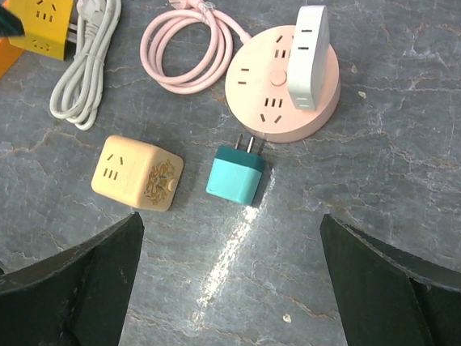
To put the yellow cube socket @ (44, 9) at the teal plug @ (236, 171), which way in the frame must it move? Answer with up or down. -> Down.
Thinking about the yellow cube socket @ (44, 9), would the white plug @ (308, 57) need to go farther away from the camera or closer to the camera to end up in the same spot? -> Farther.
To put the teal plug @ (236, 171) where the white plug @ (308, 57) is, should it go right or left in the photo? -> Right.
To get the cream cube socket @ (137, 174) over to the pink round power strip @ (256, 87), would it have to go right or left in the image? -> Right.
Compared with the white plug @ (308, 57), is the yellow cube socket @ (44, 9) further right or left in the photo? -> Left.
